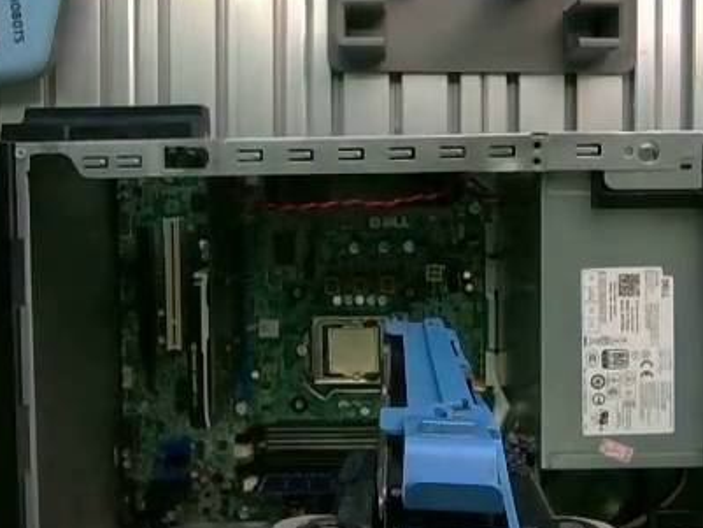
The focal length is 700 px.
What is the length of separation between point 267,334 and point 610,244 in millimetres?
242

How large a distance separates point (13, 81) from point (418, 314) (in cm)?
30.4

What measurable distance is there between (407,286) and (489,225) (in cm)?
6.8

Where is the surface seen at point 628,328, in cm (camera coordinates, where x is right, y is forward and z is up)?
(12.7, 31.4, -3.0)

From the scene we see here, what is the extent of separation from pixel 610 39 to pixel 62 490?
0.397m

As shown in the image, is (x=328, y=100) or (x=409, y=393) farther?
(x=328, y=100)

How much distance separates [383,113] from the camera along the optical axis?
1.516ft

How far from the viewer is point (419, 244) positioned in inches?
17.97

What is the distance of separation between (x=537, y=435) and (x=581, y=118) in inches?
8.99

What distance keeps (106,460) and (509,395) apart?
253mm

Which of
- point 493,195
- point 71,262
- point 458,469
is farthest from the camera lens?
point 493,195

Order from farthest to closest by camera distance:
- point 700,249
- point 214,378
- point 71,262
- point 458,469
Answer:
point 214,378, point 71,262, point 700,249, point 458,469

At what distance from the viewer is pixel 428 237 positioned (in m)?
0.456

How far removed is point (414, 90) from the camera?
1.508 feet

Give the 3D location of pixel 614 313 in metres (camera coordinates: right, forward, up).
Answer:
(0.121, 0.314, -0.023)

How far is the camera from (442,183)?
317 mm

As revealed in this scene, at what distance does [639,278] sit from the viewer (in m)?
0.311

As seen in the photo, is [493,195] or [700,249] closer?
[700,249]

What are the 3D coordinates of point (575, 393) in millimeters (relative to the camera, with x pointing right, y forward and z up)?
(104, 319, -60)

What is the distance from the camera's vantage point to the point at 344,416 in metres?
0.472

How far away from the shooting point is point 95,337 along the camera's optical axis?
425 millimetres

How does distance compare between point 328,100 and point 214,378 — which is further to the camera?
point 328,100

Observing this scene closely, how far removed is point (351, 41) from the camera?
419 mm
